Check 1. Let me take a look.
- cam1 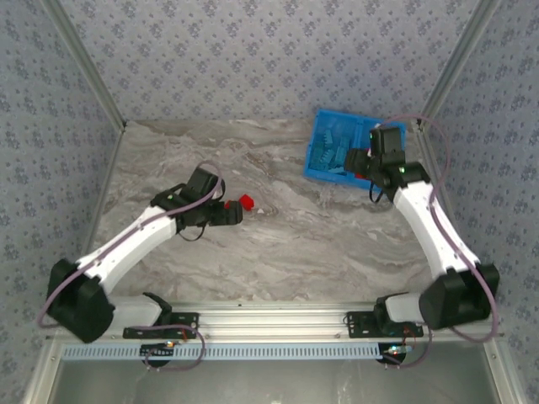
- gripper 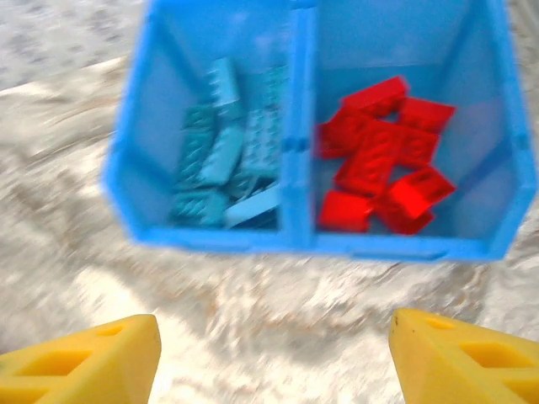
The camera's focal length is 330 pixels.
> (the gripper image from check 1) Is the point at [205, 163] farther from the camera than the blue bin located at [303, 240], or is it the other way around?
point at [205, 163]
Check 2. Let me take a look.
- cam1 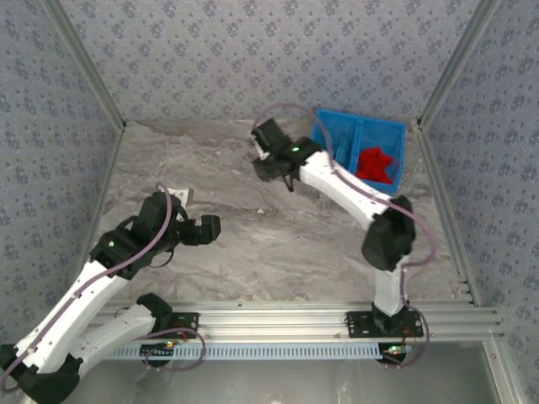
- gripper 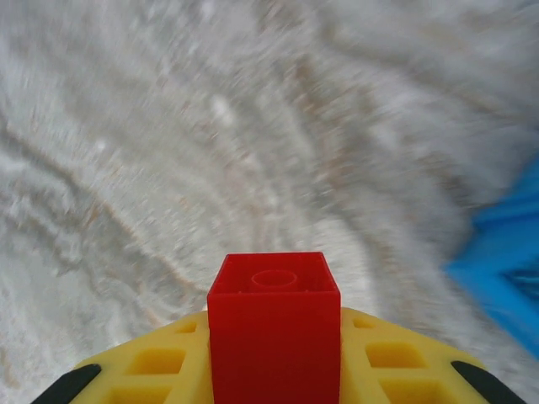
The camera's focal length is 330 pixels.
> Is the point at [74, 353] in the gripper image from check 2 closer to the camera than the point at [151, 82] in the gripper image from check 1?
yes
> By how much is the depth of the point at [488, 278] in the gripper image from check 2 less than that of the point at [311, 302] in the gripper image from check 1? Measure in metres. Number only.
0.075
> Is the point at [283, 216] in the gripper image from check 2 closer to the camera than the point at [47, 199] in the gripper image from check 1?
yes
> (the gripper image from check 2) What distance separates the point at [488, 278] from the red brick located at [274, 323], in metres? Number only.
0.225
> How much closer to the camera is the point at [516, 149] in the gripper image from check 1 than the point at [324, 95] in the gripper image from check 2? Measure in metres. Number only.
0.106
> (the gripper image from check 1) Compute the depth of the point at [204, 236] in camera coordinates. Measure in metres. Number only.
0.286
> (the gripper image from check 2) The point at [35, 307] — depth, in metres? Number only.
0.267
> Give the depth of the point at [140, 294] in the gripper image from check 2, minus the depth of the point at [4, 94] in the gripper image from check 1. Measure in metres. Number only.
-0.201
